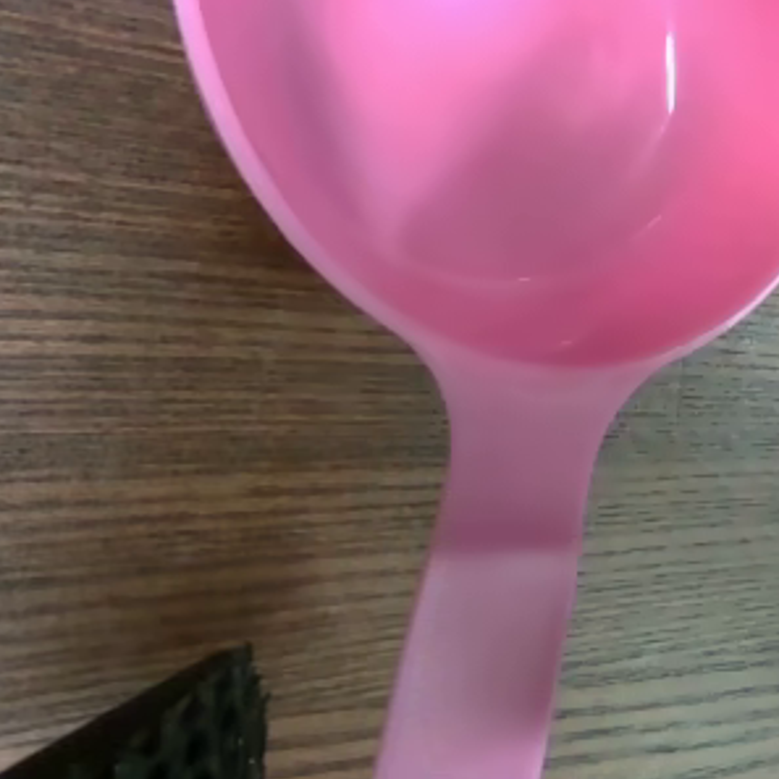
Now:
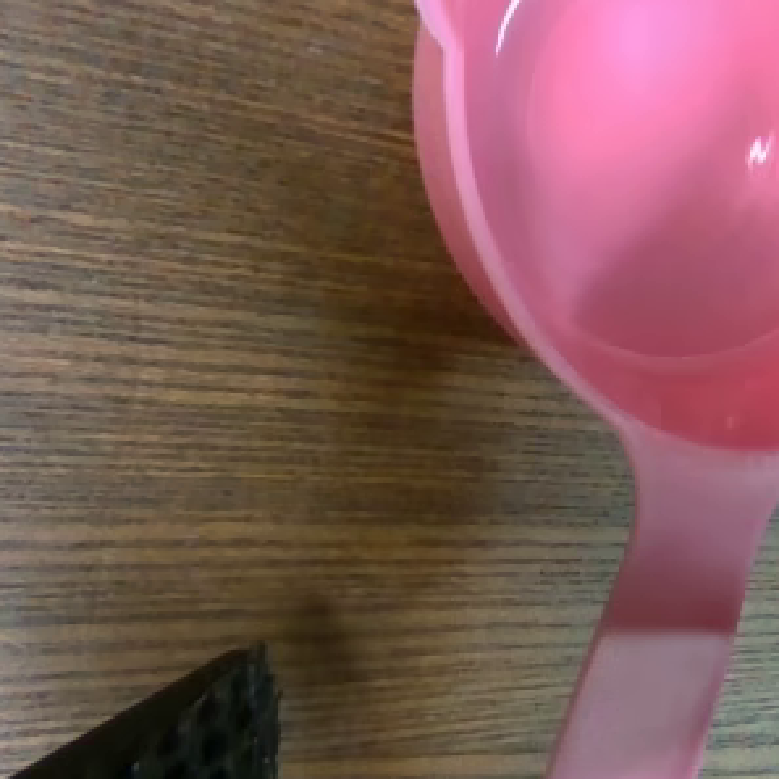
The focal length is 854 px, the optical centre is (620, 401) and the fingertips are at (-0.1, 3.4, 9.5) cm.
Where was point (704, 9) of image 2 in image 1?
out of view
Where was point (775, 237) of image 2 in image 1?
[613, 149]
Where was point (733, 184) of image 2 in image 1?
[564, 94]
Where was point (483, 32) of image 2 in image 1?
out of view
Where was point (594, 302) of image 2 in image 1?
[413, 224]
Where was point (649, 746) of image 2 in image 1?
[493, 684]
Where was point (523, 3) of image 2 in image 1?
out of view
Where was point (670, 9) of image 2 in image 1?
out of view
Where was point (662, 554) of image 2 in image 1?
[485, 484]
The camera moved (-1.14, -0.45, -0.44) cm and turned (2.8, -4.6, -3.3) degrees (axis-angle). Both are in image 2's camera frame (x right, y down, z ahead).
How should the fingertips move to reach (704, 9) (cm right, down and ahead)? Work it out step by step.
In image 1: out of view, so can't triangulate
Depth by eye ≈ 10.6 cm
Right of the camera = (x - centre x) × depth / focal length = (704 - 620) × 10.6 / 854 = 1.0 cm
Down from the camera = (y - centre y) × depth / focal length = (9 - 401) × 10.6 / 854 = -4.9 cm
Offset = (right, down, depth) - fingertips = (1.0, -4.9, 10.6) - (-0.1, 3.4, 9.5) = (1.1, -8.3, 1.1) cm
Would the fingertips close on that exact spot? no
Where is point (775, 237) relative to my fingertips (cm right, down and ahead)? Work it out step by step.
In image 1: (613, 149)
Lens distortion: small
Without the rotation = (613, 149) rotated by (-2.8, 4.6, 3.3) degrees = (694, 195)
Parallax in x = 694 - 775 = -81 px
Pixels from centre = 694 - 620 = 74 px
Depth = (focal length × move right - pixels from centre × move ahead) / parallax = (854 × (-1.14) - 74 × (-0.44)) / (-81) = (-973.56 - (-32.56)) / (-81) = -941 / (-81) = 11.6 cm
Right of the camera = (x - centre x) × depth / focal length = (775 - 620) × 11.6 / 854 = 2.1 cm
Down from the camera = (y - centre y) × depth / focal length = (237 - 401) × 11.6 / 854 = -2.2 cm
Offset = (right, down, depth) - fingertips = (2.1, -2.2, 11.6) - (-0.1, 3.4, 9.5) = (2.2, -5.6, 2.1) cm
Would the fingertips close on that exact spot? no
